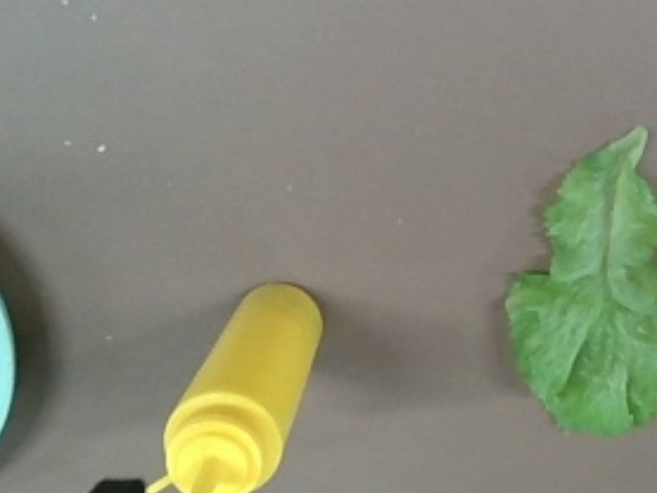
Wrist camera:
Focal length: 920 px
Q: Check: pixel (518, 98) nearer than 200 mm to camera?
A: No.
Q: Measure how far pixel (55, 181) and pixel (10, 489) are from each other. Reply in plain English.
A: It's about 189 mm.
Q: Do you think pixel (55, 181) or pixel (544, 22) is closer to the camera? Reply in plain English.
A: Pixel (544, 22) is closest.
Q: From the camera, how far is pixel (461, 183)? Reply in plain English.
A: Roughly 480 mm.
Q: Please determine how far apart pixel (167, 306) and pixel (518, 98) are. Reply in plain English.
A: Around 223 mm.
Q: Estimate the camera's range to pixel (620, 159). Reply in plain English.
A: 456 mm from the camera.
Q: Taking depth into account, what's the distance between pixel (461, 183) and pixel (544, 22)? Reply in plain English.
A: Close to 95 mm.
